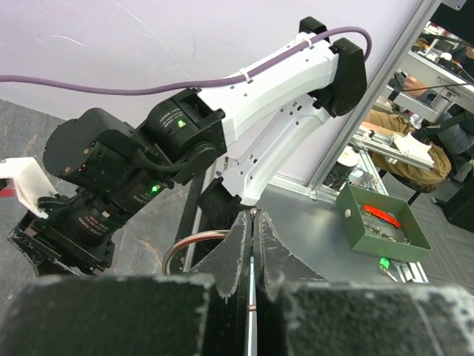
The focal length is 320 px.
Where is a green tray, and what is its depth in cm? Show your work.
Pixel: (353, 196)
Edges: (340, 214), (426, 239)
Apparent size = √((426 - 340)² + (239 - 214)²) = 90 px
True size ≈ 23.1 cm
Distance from the camera = focal length · true size / apparent size = 320 · 23.1 / 90 = 82.1 cm
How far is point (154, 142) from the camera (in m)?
0.319
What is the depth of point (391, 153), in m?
1.331
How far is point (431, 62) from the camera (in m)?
0.789
